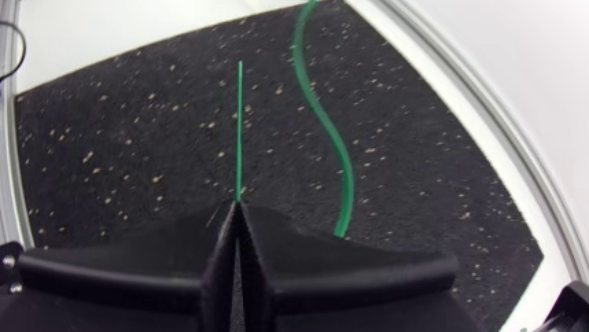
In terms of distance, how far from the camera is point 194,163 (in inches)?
12.71

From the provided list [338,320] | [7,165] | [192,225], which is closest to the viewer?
[338,320]

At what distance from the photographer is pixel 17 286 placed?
188 millimetres

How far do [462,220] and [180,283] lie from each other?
0.415 metres

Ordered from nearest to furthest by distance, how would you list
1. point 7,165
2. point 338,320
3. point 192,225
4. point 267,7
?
1. point 338,320
2. point 192,225
3. point 7,165
4. point 267,7

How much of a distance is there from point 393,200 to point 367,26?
1.043 ft

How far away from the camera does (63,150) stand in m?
0.287

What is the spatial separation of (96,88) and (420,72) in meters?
0.511

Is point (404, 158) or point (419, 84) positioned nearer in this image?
point (404, 158)

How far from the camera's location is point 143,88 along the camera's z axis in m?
0.348

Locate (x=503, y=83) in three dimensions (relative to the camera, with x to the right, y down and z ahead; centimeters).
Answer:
(38.9, -13.1, 46.3)

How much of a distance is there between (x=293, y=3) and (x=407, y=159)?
0.333 metres

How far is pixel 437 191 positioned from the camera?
38.1 cm

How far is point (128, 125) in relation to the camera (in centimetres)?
32.3

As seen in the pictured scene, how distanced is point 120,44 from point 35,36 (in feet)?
0.597

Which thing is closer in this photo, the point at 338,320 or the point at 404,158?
the point at 338,320

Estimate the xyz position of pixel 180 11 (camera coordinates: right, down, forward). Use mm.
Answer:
(-182, -252, 440)

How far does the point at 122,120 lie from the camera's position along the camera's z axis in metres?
0.323

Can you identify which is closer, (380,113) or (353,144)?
(353,144)

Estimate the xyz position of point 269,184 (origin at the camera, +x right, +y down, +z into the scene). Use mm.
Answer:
(-26, 20, 334)

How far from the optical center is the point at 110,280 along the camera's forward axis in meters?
0.036

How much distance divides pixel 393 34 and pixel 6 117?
0.639 metres

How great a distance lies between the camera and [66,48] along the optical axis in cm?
35.8
